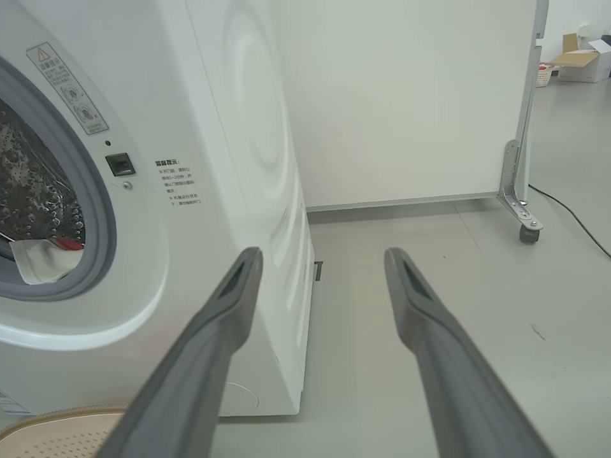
At what distance from the camera does the surface at [191, 125] appear, in metres? Answer in a sentence. Answer: The surface at [191, 125] lies at roughly 0.258 meters from the camera.
Between the cardboard box at pixel [586, 60] and the caster at pixel [529, 235], which is nearer the lens? Answer in a sentence. Answer: Comparing the caster at pixel [529, 235] and the cardboard box at pixel [586, 60], the smaller distance from the camera belongs to the caster.
Can you tell how far the surface at [72, 220] is from the camera, in metres? Answer in a sentence. Answer: In this image, the depth of the surface at [72, 220] is roughly 0.634 meters.
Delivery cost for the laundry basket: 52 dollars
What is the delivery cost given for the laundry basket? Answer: 52 dollars
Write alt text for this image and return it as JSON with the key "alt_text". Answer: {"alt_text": "Two gripper fingers in front of a white front-loading machine and a white panel on a grey floor"}
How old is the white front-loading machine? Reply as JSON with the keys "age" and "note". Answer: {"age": null, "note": "The photo doesn't show how old the machine is."}
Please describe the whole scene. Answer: A white front-loading machine with a round door opening stands on the left, with some fabric showing inside. Next to it is a large white panel on a metal stand, on a smooth grey floor. Two dark gripper fingers reach in from the bottom, and part of a beige basket-like item shows in the lower left corner.
